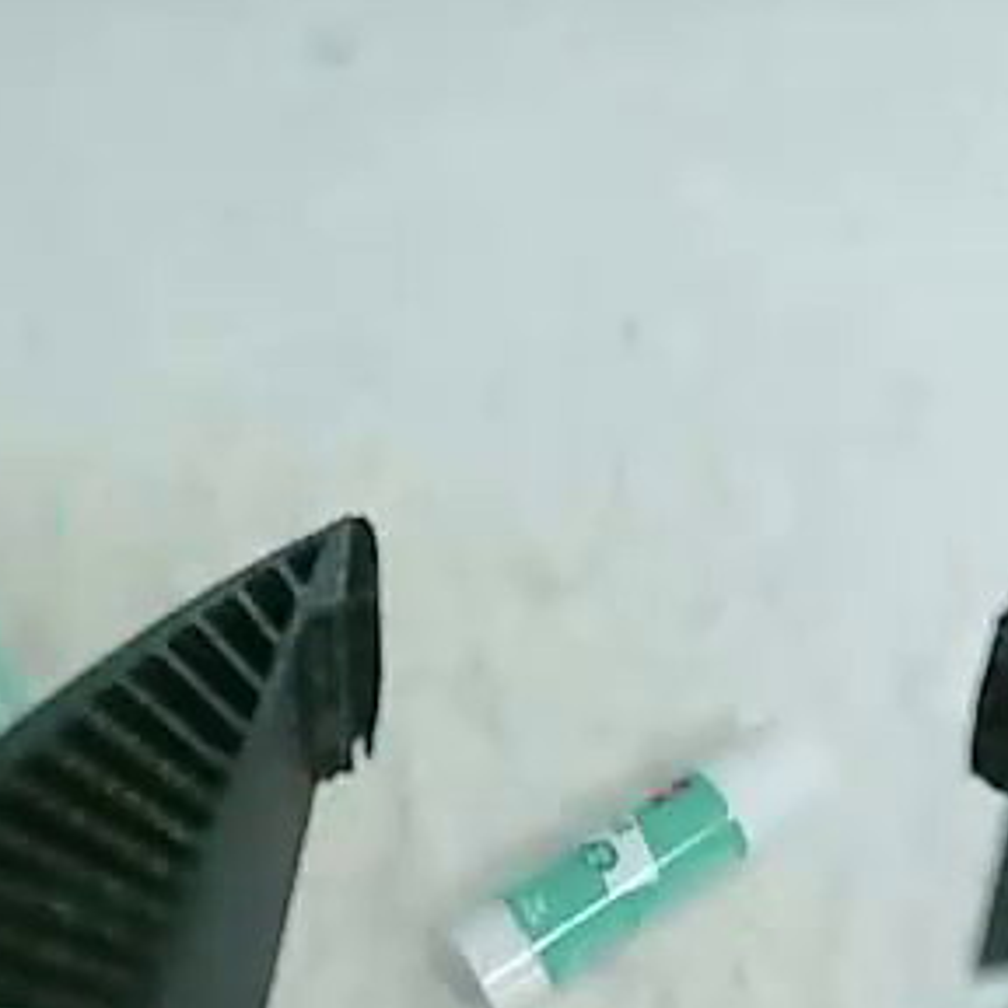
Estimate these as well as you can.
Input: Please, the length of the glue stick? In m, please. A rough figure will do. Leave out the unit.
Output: 0.08
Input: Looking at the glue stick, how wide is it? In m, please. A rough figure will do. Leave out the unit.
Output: 0.02
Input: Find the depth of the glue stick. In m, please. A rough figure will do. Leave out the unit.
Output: 0.30
